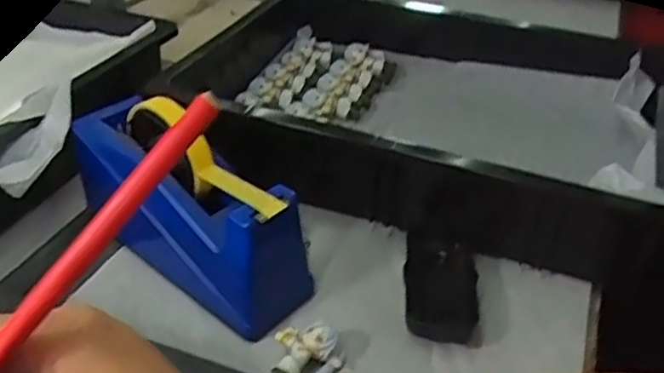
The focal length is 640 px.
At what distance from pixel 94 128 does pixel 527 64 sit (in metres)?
0.47

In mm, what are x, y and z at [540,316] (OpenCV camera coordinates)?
(157, 98, 482)

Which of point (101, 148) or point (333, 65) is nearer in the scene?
point (101, 148)

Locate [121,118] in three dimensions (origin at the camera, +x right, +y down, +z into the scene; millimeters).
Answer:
(-162, -52, 490)

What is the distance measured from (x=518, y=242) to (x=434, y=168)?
3.76 inches

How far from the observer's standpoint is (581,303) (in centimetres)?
49.4

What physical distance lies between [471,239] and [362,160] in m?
0.11

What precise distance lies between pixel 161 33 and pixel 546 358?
491 millimetres

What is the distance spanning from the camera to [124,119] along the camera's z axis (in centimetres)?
48.7

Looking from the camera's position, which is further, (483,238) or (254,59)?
(254,59)

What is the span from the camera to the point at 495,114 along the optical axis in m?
0.80

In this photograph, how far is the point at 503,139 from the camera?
32.80 inches

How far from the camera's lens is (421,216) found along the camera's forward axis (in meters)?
0.52

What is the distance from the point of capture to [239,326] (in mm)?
447

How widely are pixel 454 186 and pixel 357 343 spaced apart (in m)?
0.14

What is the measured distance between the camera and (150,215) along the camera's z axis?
0.47 meters

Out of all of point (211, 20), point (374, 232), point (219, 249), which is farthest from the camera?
point (211, 20)

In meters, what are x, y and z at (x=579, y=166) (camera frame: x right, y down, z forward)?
(0.306, -0.025, 0.790)

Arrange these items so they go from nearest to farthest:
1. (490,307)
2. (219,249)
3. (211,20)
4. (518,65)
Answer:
(219,249)
(490,307)
(518,65)
(211,20)

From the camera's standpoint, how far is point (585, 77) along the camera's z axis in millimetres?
668

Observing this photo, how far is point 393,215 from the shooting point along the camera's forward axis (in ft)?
1.76

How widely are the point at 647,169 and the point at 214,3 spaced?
2.263 feet

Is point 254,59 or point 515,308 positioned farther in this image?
point 254,59
